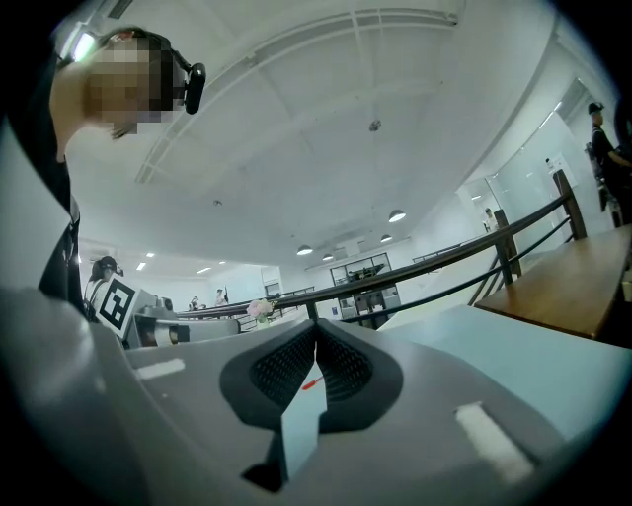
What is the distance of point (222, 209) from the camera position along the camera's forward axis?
11.275 feet

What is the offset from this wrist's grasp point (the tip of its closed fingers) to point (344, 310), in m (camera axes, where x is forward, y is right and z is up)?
(7.473, 1.474, -3.330)

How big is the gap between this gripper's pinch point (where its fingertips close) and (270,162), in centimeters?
329.1

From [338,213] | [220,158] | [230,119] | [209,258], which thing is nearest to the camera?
[230,119]

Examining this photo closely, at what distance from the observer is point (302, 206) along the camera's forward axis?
4.224 meters

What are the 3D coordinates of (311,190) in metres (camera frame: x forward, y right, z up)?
(3.718, -0.131, 1.475)

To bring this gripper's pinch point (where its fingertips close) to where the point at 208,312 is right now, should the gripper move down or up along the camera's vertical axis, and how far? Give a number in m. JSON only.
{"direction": "down", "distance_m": 0.640}

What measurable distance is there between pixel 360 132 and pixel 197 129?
294.6cm

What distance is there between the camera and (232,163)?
2464mm

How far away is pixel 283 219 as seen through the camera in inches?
179.96

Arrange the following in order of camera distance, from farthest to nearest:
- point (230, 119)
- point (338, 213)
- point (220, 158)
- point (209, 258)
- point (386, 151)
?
point (338, 213)
point (209, 258)
point (386, 151)
point (220, 158)
point (230, 119)

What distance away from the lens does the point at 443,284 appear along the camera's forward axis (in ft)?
5.669

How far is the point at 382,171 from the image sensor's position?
3.567m

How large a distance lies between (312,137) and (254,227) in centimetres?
303.2

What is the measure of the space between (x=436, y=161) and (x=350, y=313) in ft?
24.215

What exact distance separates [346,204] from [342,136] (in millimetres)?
2252

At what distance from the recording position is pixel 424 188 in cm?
359.4

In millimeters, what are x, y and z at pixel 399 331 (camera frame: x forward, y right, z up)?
(591, 384, -390)

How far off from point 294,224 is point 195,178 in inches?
124.85

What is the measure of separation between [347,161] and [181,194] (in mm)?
3811

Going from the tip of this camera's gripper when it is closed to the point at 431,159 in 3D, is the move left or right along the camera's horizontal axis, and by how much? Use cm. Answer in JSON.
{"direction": "right", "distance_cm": 271.0}

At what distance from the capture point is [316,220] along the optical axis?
509.3 centimetres

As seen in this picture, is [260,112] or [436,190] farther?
[436,190]

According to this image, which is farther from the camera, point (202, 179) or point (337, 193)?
point (337, 193)

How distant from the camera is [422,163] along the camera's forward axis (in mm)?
3108

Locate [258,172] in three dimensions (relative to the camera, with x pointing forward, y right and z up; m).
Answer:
(2.843, -1.227, 1.576)

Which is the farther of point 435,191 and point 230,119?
point 435,191
